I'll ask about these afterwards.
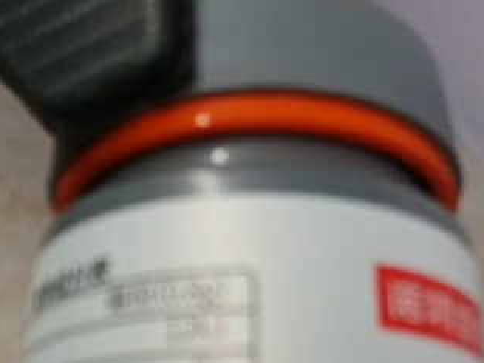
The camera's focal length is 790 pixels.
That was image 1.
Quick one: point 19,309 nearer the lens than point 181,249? no
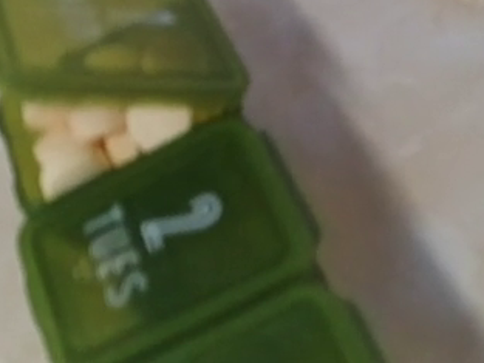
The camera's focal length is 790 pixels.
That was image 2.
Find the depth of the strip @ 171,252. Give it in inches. 4.3
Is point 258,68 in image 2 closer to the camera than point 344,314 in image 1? no
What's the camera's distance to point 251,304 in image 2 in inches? 4.0
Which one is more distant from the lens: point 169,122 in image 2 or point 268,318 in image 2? point 169,122 in image 2
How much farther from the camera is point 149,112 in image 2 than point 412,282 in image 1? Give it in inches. 2.0
